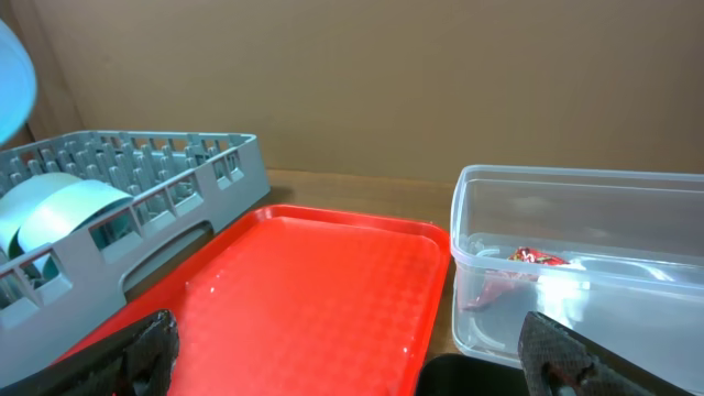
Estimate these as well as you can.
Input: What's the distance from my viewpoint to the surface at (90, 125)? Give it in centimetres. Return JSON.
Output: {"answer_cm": 89.3}
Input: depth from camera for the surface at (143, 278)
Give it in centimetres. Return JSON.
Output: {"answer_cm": 42.7}
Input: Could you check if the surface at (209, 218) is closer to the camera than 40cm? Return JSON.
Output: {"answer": false}
